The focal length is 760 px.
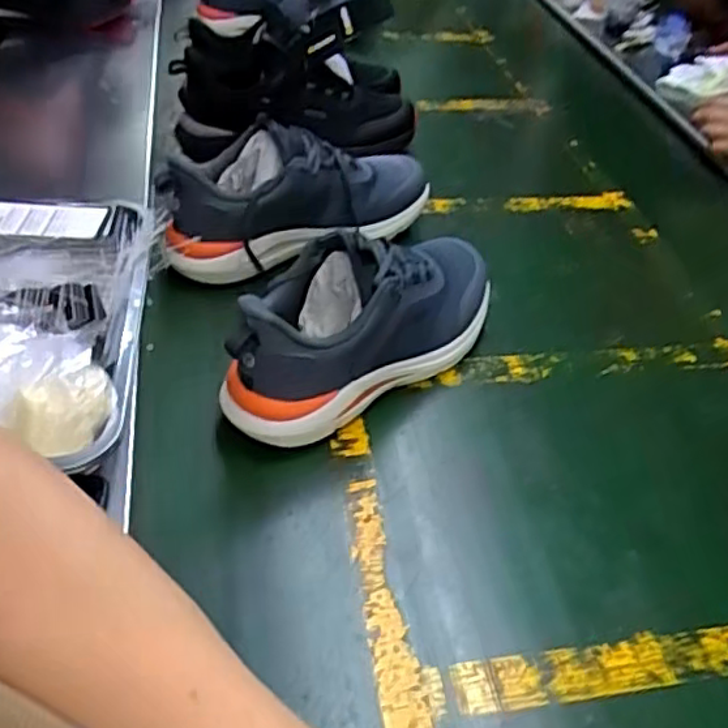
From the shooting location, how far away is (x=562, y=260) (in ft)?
2.975

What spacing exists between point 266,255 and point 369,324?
0.734ft

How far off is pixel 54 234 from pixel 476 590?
48.3 cm

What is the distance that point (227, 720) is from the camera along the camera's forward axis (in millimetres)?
232

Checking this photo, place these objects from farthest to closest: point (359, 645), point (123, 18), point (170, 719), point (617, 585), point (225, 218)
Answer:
1. point (123, 18)
2. point (225, 218)
3. point (617, 585)
4. point (359, 645)
5. point (170, 719)

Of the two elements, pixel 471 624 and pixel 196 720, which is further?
pixel 471 624

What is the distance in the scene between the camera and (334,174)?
80.1 cm

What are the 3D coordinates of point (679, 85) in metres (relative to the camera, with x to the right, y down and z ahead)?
(0.520, -0.460, 1.256)

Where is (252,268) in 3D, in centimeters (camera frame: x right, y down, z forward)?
(-11.6, -10.0, 79.3)

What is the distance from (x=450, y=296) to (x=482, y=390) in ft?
0.306

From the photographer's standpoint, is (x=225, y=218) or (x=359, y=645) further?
(x=225, y=218)

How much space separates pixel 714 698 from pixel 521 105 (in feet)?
3.069

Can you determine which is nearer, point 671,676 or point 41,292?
point 671,676

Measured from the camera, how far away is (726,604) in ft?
1.831

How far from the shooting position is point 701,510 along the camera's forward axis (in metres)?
0.619

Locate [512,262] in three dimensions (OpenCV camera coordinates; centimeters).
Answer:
(17.2, -11.7, 88.3)

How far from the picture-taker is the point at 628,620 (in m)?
0.547

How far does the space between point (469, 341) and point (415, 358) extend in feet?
0.257

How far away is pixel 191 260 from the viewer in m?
0.762

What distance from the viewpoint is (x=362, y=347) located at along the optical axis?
62.4 centimetres

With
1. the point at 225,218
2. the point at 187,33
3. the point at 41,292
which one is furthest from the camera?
the point at 187,33

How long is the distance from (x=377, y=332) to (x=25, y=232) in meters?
0.339

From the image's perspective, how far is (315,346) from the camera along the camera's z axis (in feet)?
1.937
